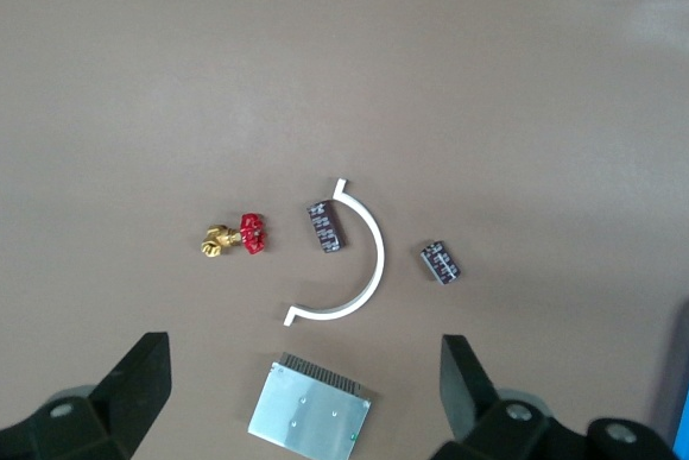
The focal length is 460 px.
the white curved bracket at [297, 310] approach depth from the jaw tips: 40.4 cm
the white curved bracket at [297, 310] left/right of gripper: Left
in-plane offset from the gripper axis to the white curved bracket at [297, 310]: Left: 3.6 cm and down: 13.1 cm
